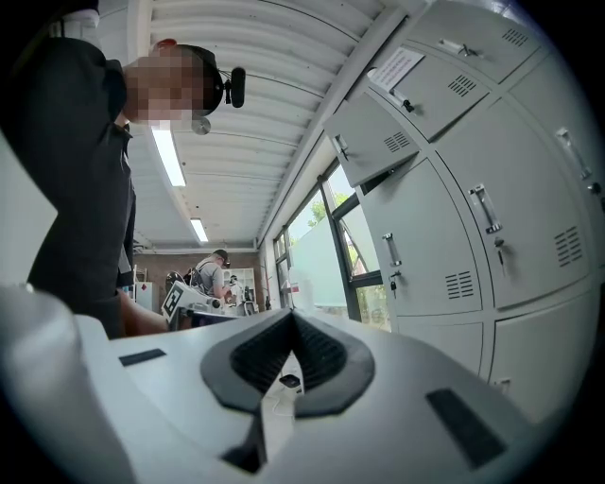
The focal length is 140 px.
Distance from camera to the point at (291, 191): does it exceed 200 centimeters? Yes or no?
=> yes
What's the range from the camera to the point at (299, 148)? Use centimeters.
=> 184.4 centimeters
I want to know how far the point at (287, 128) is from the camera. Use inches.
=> 62.5 inches
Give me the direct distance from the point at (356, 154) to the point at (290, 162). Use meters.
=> 1.942 meters
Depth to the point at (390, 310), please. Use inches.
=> 16.4 inches
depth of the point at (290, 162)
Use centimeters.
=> 213.1 centimeters
